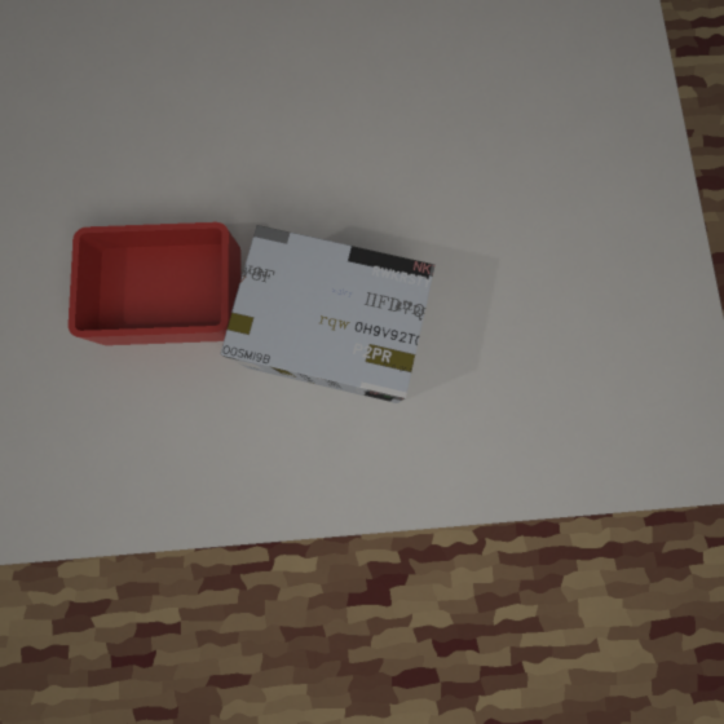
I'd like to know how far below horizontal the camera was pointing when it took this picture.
82°.
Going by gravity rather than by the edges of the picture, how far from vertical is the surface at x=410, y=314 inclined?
90°.
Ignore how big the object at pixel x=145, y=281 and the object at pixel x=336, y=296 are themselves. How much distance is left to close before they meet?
0.018 m.
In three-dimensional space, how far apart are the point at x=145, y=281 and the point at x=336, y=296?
0.206 m.
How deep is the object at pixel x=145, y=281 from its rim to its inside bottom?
0.034 m.
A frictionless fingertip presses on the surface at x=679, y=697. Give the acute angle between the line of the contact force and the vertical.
0°.
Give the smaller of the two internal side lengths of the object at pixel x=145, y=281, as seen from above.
0.087 m.
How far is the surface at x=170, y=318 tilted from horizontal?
0°.
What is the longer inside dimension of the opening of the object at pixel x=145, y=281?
0.124 m.
